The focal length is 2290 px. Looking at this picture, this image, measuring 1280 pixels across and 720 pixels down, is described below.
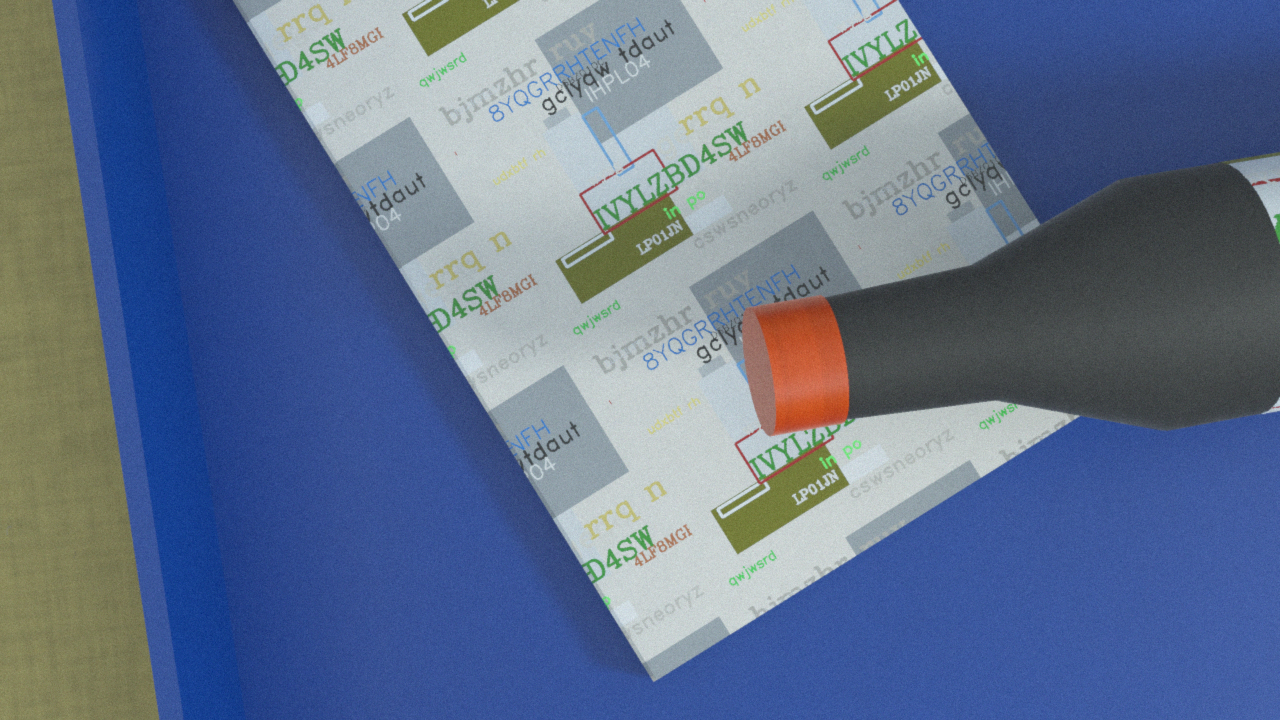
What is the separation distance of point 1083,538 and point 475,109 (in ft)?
0.618

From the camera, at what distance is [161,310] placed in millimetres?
557

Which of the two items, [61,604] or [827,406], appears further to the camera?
[61,604]

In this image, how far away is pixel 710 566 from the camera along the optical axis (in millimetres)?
569

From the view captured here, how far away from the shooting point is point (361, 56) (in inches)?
22.70

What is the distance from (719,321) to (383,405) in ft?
0.291

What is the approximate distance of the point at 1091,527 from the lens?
1.908ft

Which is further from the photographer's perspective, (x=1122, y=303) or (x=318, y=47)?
(x=318, y=47)

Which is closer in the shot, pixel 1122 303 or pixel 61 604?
pixel 1122 303

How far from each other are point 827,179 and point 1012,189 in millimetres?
46

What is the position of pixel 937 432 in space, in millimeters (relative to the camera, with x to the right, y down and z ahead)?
(74, 18, 571)

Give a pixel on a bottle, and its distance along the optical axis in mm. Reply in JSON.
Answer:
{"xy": [1057, 317], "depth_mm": 512}

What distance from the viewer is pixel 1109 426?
1.913 feet

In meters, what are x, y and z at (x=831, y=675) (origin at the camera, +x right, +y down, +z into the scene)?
(0.049, 0.080, 0.580)

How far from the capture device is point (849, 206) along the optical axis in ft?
1.883

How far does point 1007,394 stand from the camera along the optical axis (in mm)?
524

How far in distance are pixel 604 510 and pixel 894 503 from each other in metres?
0.072

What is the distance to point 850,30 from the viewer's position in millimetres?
576
